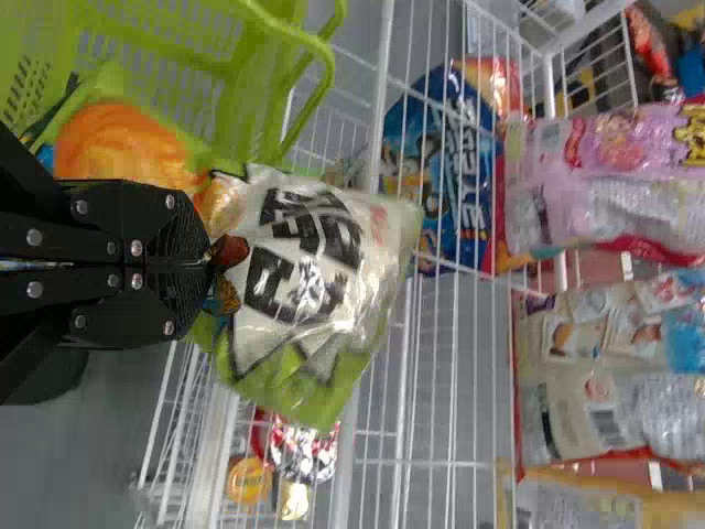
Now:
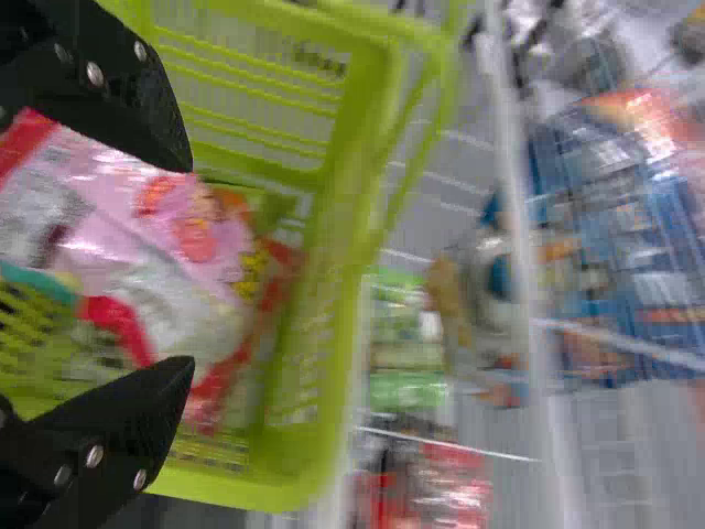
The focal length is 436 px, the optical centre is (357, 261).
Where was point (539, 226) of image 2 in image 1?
[408, 157]
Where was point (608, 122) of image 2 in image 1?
[469, 84]
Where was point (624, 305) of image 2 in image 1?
[447, 225]
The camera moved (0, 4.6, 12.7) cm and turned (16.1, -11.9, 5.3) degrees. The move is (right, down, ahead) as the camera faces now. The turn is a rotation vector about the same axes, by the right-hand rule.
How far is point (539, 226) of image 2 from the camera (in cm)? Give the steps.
In image 1: (408, 157)
Lens distortion: small
Without the rotation = (408, 157) rotated by (-16.1, 11.9, -5.3) degrees = (497, 271)
Parallax in y = 271 − 226 = 45 px
Pixels from centre = 271 − 261 = 10 px
Depth = (focal length × move down − pixels from centre × move ahead) / parallax = (436 × 4.6 − 10 × 12.7) / 45 = (2005.6 − 127) / 45 = 1878.6 / 45 = 41.7 cm
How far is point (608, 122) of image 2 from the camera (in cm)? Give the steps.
In image 1: (469, 84)
Lens distortion: small
Without the rotation = (469, 84) rotated by (-16.1, 11.9, -5.3) degrees = (548, 194)
Parallax in y = 194 − 122 = 72 px
Pixels from centre = 194 − 261 = -67 px
Depth = (focal length × move down − pixels from centre × move ahead) / parallax = (436 × 4.6 − (-67) × 12.7) / 72 = (2005.6 − (-850.9)) / 72 = 2856.5 / 72 = 39.7 cm
